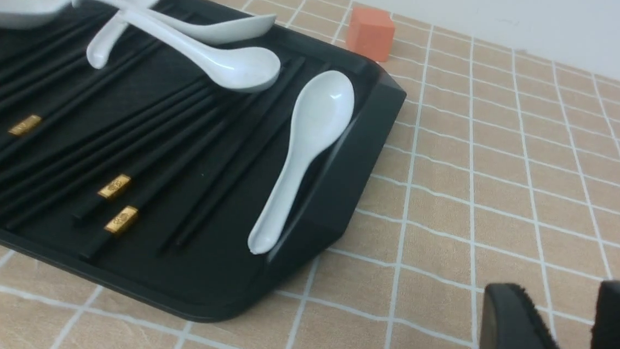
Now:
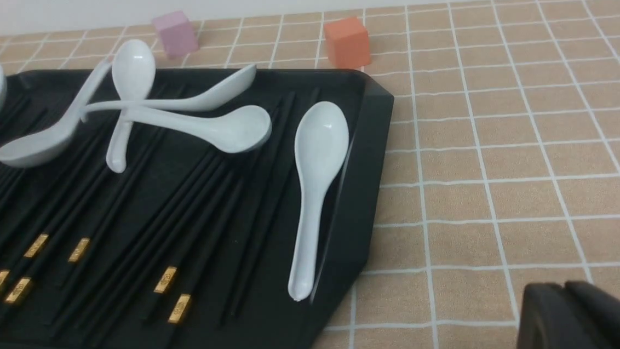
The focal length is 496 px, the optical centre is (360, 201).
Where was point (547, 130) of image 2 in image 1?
[539, 178]
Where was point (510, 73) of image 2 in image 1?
[515, 117]
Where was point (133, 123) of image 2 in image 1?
[129, 26]
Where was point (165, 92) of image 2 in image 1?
[171, 11]
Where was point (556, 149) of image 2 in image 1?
[544, 198]
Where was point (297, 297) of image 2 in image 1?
[254, 250]
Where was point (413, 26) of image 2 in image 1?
[435, 45]
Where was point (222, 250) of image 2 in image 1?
[185, 178]
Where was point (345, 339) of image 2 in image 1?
[294, 307]
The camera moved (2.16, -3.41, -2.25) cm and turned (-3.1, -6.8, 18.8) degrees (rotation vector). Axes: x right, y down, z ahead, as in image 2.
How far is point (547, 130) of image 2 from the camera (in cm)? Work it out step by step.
In image 1: (539, 178)
Lens distortion: small
Without the rotation = (539, 178) rotated by (3.1, 6.8, -18.8) degrees = (587, 80)
Shift in y = 80 - 130 = -50 px
Pixels from centre = 80 - 201 = -121 px
Depth = (focal length * move down - pixels from centre * move ahead) / shift = (496 * (-3.41) - (-121) * (-2.25)) / (-50) = (-1691.36 - 272.25) / (-50) = -1963.61 / (-50) = 39.3 cm
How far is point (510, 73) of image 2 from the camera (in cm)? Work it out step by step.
In image 1: (515, 117)
Lens distortion: small
Without the rotation = (515, 117) rotated by (3.1, 6.8, -18.8) degrees = (541, 27)
Shift in y = 27 - 73 = -46 px
Pixels from centre = 27 - 201 = -174 px
Depth = (focal length * move down - pixels from centre * move ahead) / shift = (496 * (-3.41) - (-174) * (-2.25)) / (-46) = (-1691.36 - 391.5) / (-46) = -2082.86 / (-46) = 45.3 cm
